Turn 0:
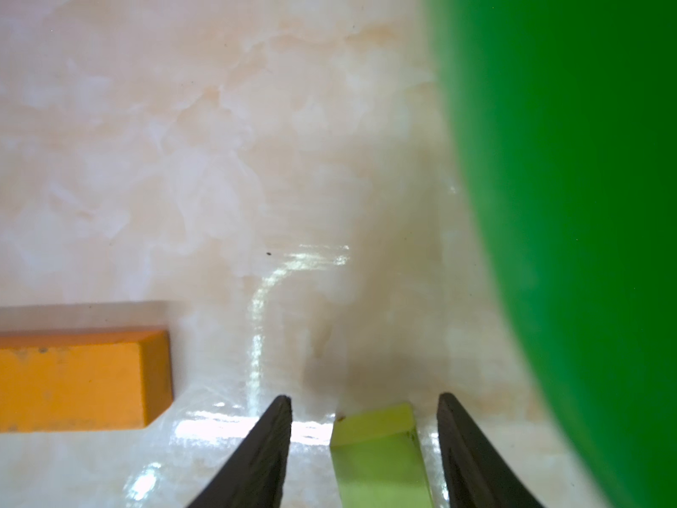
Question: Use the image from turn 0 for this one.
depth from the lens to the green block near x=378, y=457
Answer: 91 mm.

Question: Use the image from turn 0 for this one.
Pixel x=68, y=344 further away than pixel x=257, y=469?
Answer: Yes.

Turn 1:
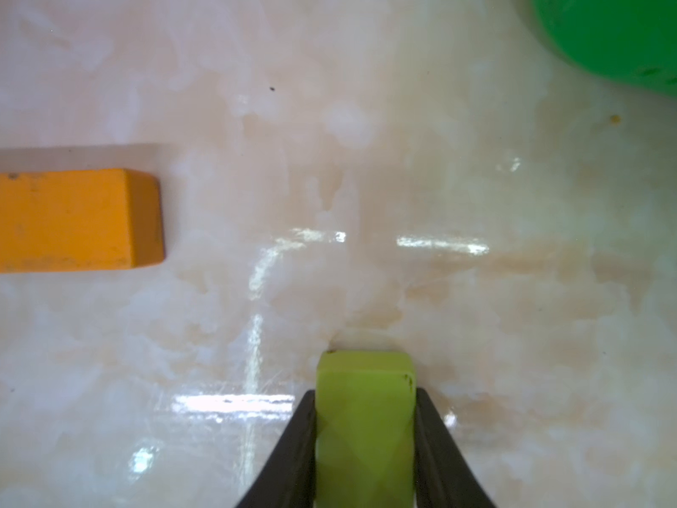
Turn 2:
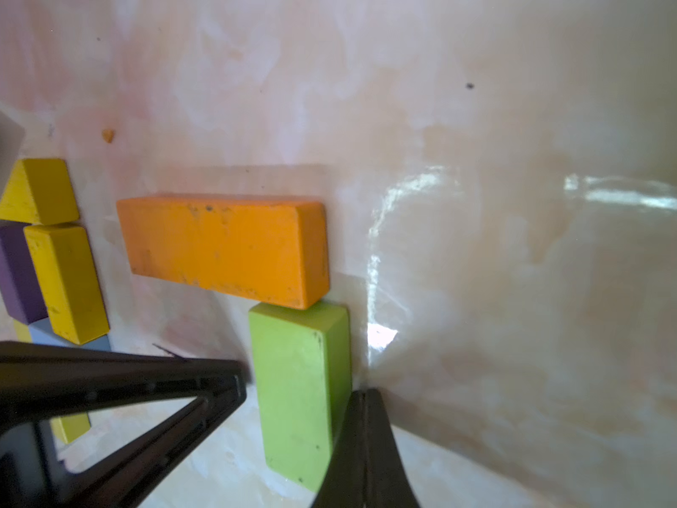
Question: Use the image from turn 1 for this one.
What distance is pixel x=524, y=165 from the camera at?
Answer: 92 mm.

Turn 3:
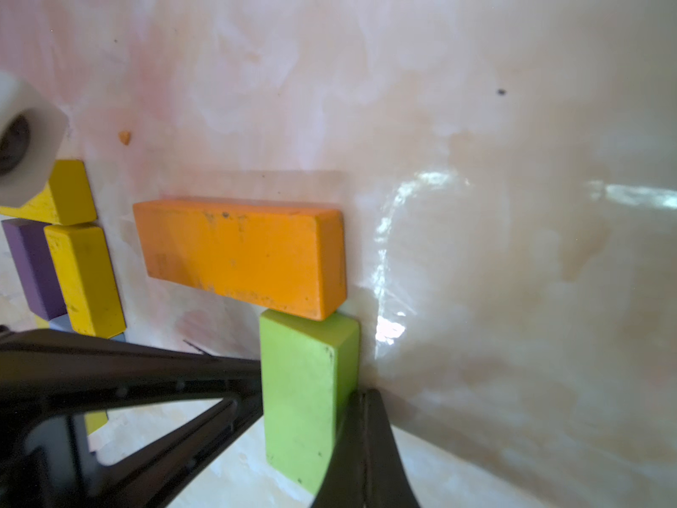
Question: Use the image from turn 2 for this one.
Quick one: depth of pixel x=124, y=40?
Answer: 115 mm.

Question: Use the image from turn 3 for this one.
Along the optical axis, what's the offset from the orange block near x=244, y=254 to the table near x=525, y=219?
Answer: -28 mm.

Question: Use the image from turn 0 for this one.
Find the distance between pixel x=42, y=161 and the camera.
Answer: 117 mm.

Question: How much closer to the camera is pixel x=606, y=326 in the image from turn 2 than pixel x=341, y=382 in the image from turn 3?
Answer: 26 mm.

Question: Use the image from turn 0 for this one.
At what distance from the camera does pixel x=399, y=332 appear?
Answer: 108 mm.

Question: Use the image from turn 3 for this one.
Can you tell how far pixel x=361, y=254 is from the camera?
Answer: 87 mm.

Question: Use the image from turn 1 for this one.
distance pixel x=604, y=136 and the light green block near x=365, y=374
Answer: 108 mm.

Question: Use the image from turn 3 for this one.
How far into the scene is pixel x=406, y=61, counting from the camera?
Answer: 67 mm.

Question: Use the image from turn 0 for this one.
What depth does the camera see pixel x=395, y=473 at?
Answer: 90 mm.

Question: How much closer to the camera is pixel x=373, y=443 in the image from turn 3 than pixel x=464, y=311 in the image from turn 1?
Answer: 26 mm.

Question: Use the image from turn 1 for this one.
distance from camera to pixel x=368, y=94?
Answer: 95 mm.

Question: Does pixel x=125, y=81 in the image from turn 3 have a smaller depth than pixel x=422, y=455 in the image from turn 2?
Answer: No.

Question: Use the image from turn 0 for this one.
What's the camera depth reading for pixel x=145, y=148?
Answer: 113 mm.

